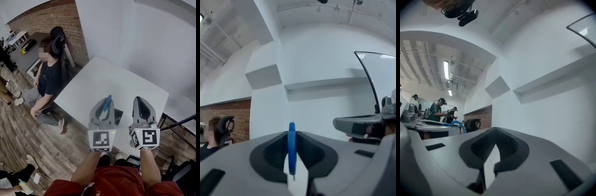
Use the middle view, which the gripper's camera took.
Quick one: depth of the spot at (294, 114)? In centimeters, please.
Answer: The spot at (294, 114) sits about 76 cm away.
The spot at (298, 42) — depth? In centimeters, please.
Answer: About 88 cm from the camera.
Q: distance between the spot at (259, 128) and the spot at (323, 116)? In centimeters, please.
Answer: Just about 68 cm.
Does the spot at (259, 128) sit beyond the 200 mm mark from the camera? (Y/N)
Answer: Y.
